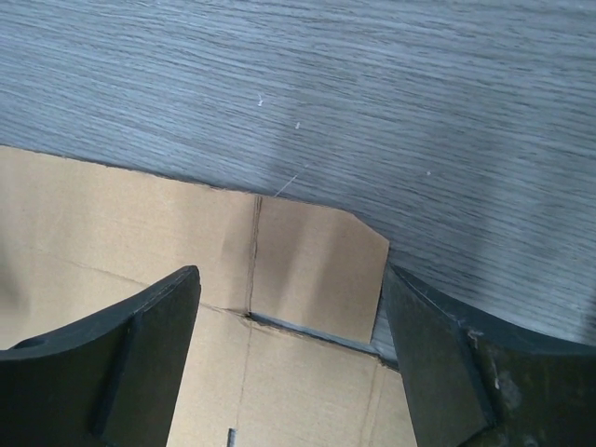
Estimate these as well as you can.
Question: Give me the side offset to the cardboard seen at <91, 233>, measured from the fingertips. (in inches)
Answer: left 4.4 inches

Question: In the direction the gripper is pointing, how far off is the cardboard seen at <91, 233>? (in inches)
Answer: ~1.8 inches

